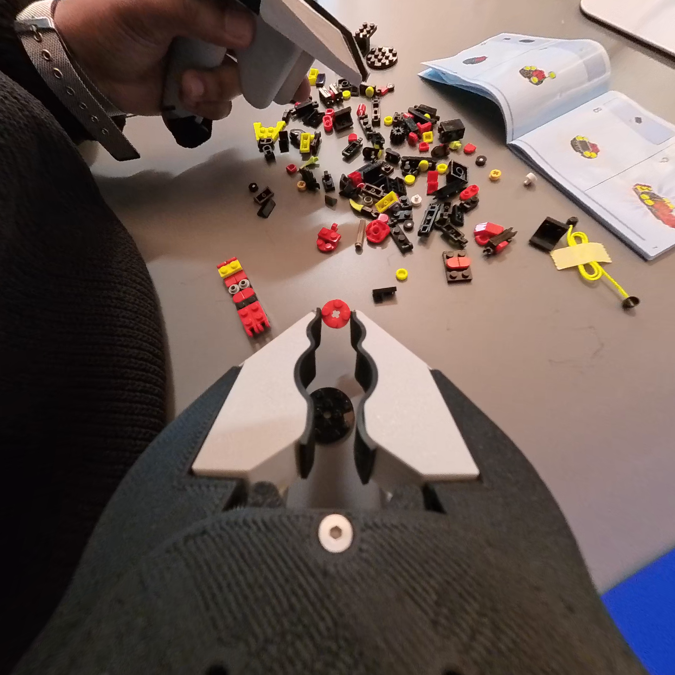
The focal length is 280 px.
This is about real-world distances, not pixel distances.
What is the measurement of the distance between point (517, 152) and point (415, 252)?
0.419 feet

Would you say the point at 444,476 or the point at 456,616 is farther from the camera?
the point at 444,476

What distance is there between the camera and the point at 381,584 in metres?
0.04

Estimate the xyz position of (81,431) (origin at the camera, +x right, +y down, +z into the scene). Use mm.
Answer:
(-128, 47, 141)

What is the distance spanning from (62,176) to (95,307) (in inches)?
3.30

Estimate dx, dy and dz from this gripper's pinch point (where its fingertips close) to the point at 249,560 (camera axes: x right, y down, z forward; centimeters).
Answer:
(-1.5, 5.1, -10.6)

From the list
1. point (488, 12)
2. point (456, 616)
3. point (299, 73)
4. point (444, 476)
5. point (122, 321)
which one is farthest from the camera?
point (488, 12)

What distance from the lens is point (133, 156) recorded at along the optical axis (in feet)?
0.75

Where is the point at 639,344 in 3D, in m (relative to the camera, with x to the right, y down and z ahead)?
(0.179, 0.004, 0.168)

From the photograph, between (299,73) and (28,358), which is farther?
(299,73)

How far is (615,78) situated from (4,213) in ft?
1.47

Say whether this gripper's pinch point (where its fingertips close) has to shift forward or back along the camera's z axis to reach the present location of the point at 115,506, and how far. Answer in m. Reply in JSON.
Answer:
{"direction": "back", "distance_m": 0.095}

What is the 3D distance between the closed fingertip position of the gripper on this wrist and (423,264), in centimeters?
8.8

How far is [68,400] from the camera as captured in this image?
0.458 feet

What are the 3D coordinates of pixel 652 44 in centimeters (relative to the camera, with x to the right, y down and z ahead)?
(28.2, -26.2, 25.4)

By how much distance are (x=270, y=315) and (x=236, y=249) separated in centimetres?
6.8

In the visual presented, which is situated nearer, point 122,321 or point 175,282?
point 122,321

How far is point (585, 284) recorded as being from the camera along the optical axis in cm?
18.5

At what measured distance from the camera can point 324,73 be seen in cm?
29.0

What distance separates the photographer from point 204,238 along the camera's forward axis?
0.23 meters

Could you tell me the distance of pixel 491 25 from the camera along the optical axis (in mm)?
294

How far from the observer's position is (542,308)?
0.599ft

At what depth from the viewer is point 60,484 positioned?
0.430 ft

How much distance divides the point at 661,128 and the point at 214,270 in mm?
362

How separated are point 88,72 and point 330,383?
26.4cm

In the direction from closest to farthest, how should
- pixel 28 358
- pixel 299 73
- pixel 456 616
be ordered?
pixel 456 616 < pixel 28 358 < pixel 299 73

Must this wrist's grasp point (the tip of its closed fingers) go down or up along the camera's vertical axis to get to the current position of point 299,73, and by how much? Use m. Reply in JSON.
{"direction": "up", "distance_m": 0.172}
